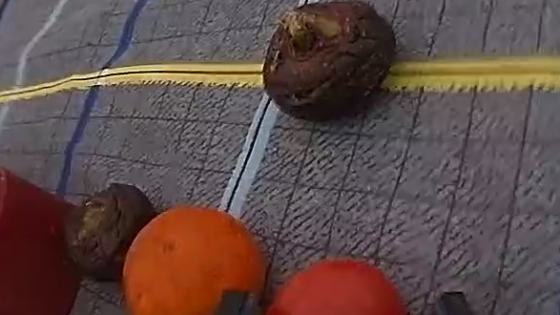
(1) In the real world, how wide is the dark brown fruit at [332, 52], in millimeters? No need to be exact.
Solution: ~37 millimetres
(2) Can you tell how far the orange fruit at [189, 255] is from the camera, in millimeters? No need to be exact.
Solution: ~140 millimetres
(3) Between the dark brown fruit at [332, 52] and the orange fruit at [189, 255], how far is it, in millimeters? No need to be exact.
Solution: ~65 millimetres
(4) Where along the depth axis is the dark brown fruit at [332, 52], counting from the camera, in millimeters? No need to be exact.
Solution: ~155 millimetres
